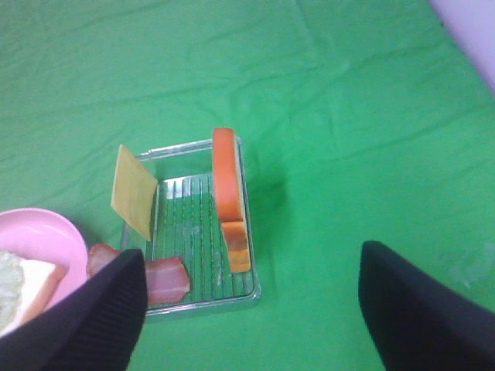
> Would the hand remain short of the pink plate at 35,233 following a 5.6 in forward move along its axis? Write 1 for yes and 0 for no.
1
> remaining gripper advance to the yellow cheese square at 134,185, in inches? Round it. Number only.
12
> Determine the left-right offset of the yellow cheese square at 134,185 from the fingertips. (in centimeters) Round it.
12 to the left
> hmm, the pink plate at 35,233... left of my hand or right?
left
